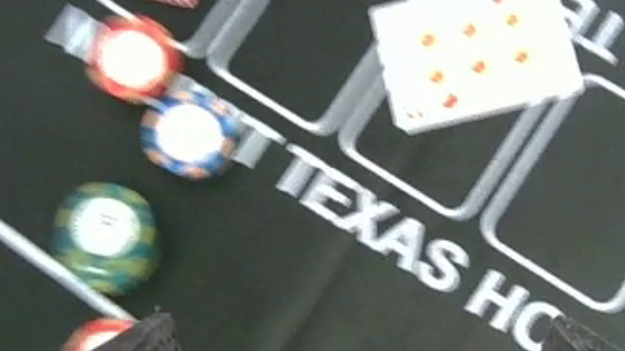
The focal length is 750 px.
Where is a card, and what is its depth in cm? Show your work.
Pixel: (483, 48)
Endpoints: (383, 71), (566, 27)
Size in pixels = √((566 − 383)² + (71 − 27)²) = 188 px
Actual size ≈ 9.0 cm
Depth = focal length × actual size / size in pixels = 750 × 9.0 / 188 = 35.9 cm
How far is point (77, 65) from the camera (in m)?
0.381
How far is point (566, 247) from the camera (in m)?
0.339
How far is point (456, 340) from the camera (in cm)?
33.8
